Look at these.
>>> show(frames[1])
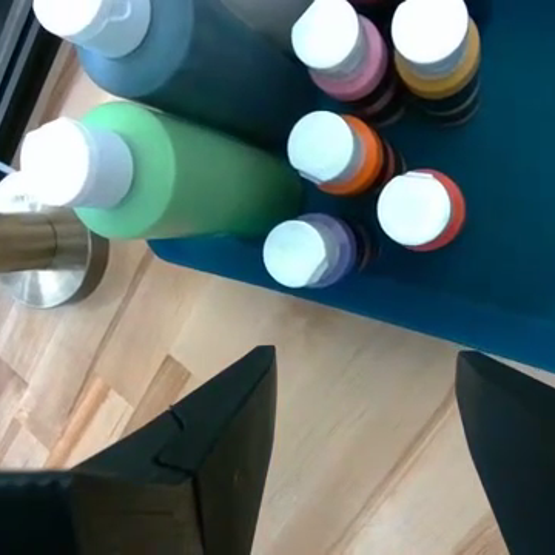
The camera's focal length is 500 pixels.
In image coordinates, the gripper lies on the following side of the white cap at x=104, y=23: right.
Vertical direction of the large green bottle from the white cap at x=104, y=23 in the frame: down
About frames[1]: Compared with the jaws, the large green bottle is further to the left in the image.
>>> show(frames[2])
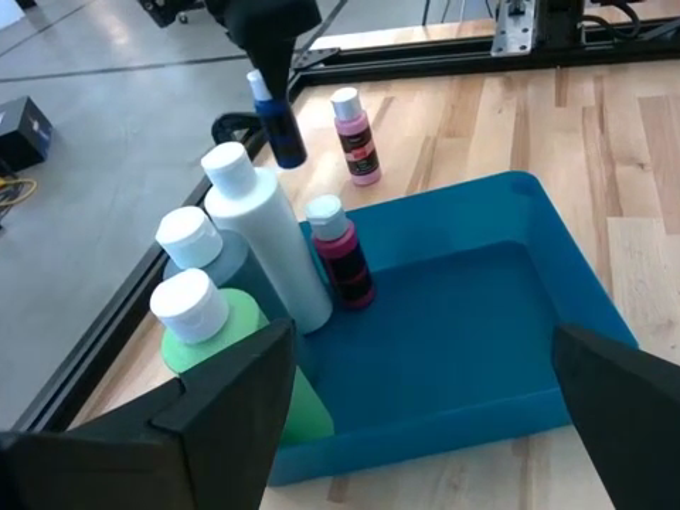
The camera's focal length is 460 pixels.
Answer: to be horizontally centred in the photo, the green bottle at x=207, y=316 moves right.
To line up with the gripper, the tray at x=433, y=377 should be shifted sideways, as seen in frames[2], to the left.
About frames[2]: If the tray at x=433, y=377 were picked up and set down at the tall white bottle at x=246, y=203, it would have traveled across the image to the left.
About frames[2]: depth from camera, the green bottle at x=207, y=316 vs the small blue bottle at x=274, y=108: closer
